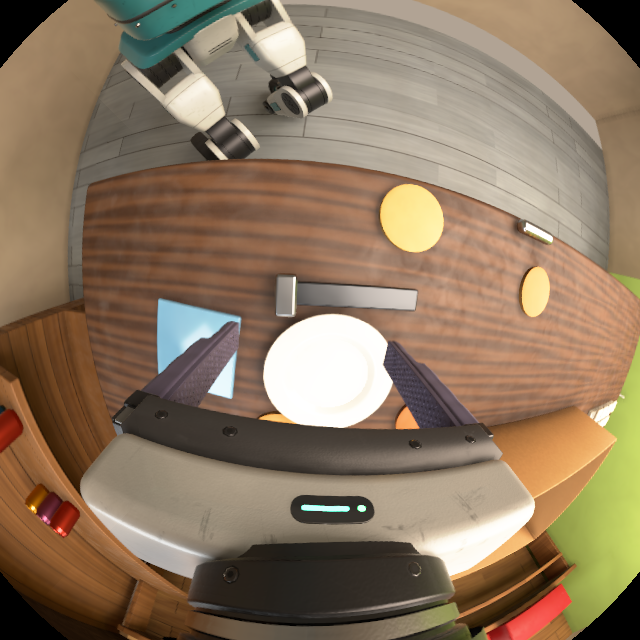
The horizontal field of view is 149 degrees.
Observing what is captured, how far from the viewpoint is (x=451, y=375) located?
0.350 metres

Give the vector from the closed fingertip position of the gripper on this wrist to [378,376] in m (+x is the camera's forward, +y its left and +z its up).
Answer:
(0.120, -0.087, -0.057)

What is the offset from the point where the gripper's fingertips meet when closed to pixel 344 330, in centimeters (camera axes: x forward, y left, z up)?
(10.0, -3.7, 0.8)

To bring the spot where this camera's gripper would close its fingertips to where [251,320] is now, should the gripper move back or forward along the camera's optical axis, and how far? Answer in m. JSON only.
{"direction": "forward", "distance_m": 0.105}

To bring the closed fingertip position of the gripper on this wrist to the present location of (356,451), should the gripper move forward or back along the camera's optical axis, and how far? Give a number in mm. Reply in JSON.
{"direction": "back", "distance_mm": 142}

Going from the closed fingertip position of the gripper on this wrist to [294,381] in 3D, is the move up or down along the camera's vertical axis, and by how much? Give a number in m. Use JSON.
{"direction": "down", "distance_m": 0.064}

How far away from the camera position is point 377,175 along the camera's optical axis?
10.59 inches

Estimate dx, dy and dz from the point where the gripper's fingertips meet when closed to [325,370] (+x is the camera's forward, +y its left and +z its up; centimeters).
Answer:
(12.3, -1.3, -4.8)

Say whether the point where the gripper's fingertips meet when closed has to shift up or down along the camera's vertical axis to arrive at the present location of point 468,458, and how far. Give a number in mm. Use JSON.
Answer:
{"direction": "down", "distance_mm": 24}

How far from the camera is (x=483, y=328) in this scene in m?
0.331

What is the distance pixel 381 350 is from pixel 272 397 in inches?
6.43

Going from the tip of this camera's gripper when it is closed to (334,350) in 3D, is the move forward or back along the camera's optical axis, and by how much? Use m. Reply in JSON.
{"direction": "forward", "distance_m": 0.116}

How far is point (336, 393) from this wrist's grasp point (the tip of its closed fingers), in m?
0.161

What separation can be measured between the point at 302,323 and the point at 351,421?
0.169 meters

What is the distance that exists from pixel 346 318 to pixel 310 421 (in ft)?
0.538

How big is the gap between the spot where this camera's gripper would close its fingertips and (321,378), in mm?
140

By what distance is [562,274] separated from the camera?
31.2cm

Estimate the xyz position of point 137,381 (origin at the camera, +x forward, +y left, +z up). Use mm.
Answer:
(332, 314, -106)

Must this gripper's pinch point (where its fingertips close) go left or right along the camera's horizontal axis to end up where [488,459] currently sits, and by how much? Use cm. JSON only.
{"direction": "right", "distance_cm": 6.4}

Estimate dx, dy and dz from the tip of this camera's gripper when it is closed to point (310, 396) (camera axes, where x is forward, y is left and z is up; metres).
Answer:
(0.133, 0.008, -0.089)
